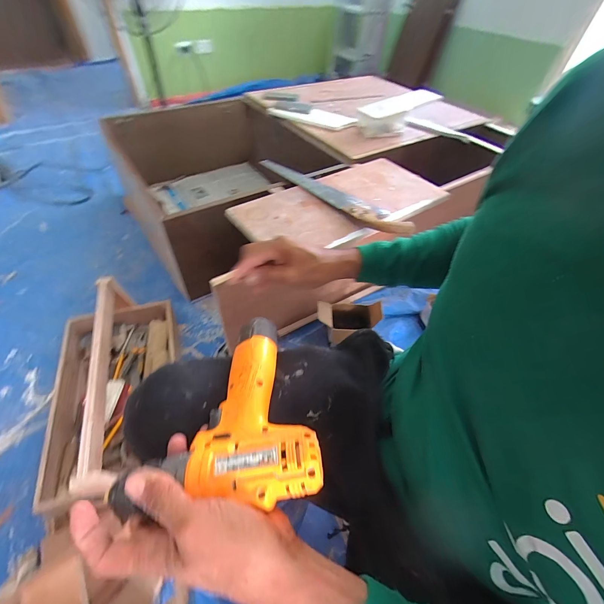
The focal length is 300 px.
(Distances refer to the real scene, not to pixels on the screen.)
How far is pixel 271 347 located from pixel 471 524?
0.823 feet

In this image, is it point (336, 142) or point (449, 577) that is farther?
point (336, 142)

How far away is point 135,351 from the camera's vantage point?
2.756 feet

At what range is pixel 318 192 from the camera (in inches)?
33.12

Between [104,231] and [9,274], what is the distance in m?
0.341

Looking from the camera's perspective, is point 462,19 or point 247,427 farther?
point 462,19

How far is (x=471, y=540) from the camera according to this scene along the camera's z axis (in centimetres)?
26.8

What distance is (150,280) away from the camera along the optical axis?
3.551ft

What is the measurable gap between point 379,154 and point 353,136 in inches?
5.73

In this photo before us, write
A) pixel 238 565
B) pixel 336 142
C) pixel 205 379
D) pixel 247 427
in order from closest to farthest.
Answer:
pixel 238 565 → pixel 247 427 → pixel 205 379 → pixel 336 142

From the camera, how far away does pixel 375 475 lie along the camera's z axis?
0.370 meters

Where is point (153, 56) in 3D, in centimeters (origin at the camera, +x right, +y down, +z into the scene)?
(-86.2, -142.6, 171.3)

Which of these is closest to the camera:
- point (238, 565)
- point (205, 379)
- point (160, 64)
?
point (238, 565)

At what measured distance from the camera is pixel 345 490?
366 mm

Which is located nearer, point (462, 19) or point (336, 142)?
point (336, 142)

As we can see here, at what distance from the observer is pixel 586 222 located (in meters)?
0.224

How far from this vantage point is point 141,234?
3.873 ft

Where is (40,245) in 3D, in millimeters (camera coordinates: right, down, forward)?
(-1011, -219, 1141)

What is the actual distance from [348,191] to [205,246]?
45.7cm

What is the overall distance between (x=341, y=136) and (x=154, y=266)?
2.845 ft

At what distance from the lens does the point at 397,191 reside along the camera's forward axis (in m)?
0.879

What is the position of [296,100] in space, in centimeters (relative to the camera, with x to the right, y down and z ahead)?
(-2.4, -87.8, 128.4)

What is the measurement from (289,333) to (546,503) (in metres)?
0.727
